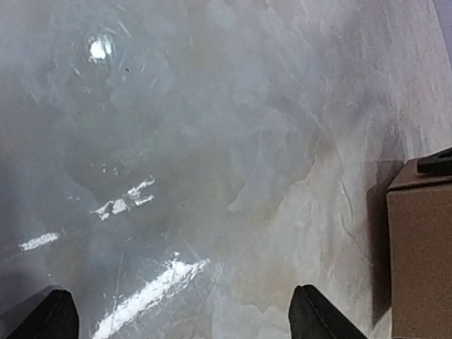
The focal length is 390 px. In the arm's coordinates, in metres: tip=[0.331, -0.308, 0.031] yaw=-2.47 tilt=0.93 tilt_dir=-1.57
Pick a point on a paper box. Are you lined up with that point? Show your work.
Paper box: pixel (436, 257)
Going straight down, the gripper lands at: (133, 292)
Offset right in the picture ≈ 0.184 m
Offset up in the picture ≈ -0.017 m (as if seen from straight overhead; perspective puts the point's pixel above the landing spot)
Picture right, in the arm's axes = (cos(yaw), sin(yaw)) = (cos(-2.47), sin(-2.47)) = (-0.783, -0.622)
Picture up, in the arm's axes = (-sin(yaw), cos(yaw)) = (0.622, -0.783)
Move = offset right · picture right + offset up · picture up = 0.184 · (-0.783, -0.622) + (-0.017) · (0.622, -0.783) = (-0.155, -0.101) m
Target = tip + move = (0.331, -0.308) + (-0.155, -0.101) = (0.176, -0.409) m
Length of the move = √((-0.155)² + (-0.101)²) = 0.185 m
Lined up (within 0.02 m)? 0.185 ≥ 0.02, so no
